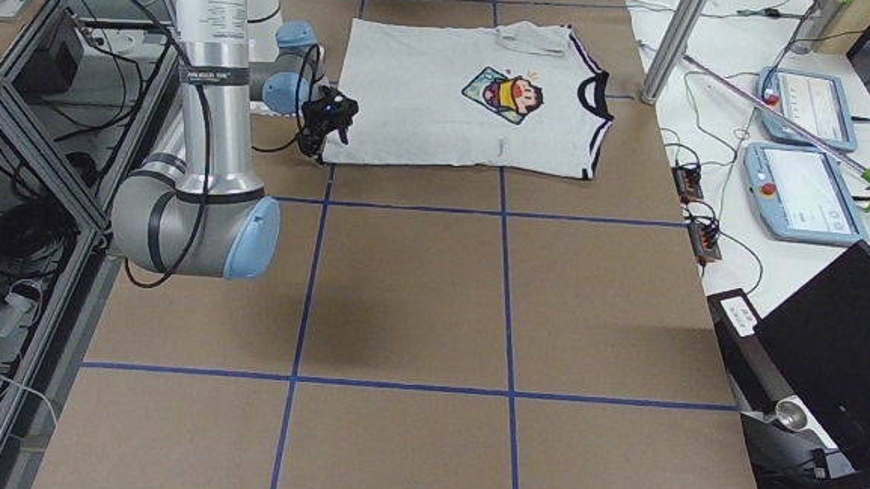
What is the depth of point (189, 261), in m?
0.738
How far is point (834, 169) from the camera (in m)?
1.415
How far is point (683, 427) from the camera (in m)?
0.974
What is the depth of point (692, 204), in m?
1.375
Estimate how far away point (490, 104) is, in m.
1.436
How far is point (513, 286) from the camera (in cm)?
113.5
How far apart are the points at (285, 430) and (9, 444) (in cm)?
132.9
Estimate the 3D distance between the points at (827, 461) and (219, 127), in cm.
115.5
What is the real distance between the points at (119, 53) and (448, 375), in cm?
239.6
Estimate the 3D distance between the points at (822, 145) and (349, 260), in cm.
125.8
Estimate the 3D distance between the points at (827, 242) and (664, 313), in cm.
53.6
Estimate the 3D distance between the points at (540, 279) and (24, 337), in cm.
169.9
